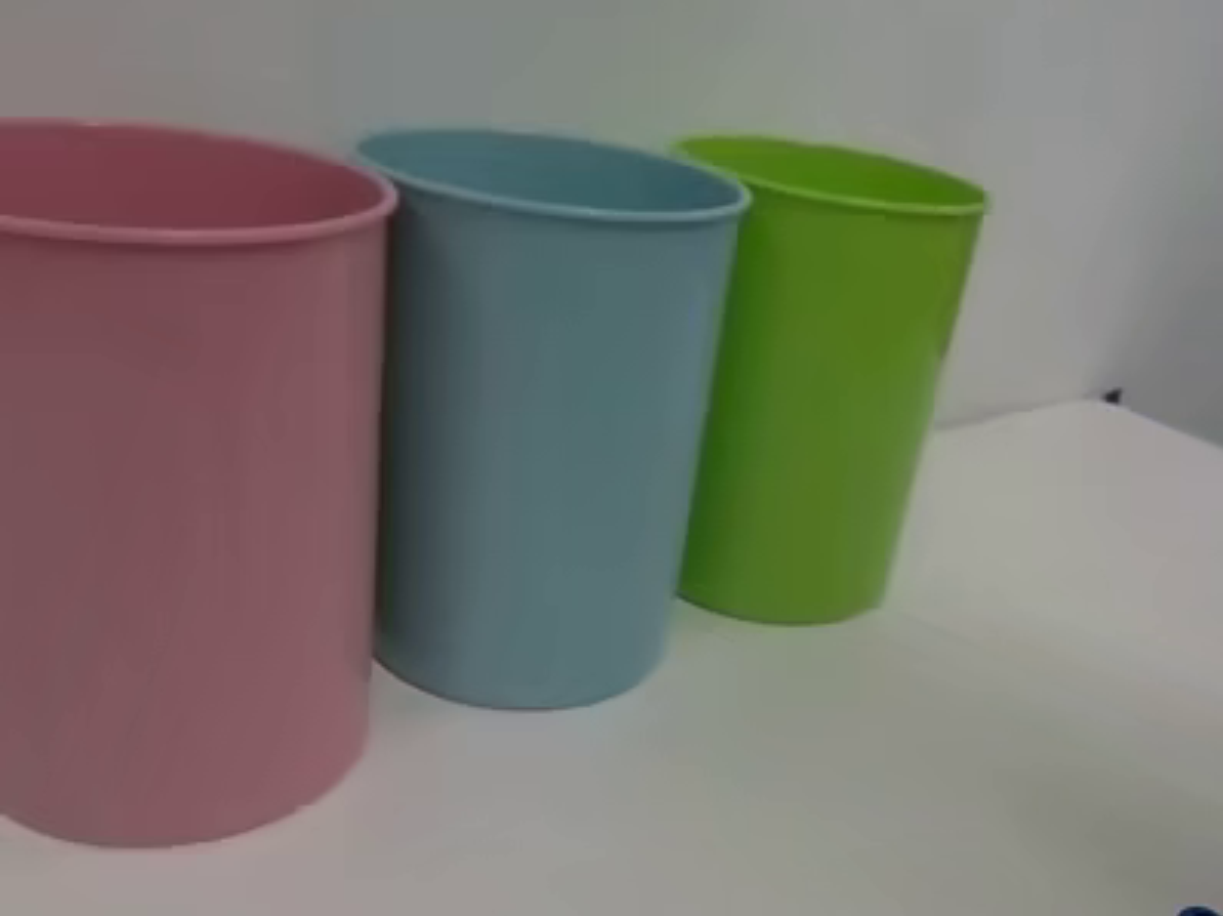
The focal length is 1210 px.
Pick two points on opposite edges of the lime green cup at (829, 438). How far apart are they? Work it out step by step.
Real size ≈ 26.7 cm
Opposite edges: (829, 146), (829, 622)
Apparent size = 622 - 146 = 476 px
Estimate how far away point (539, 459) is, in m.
0.485
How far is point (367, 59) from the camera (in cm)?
51.7
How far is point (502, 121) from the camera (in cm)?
57.5
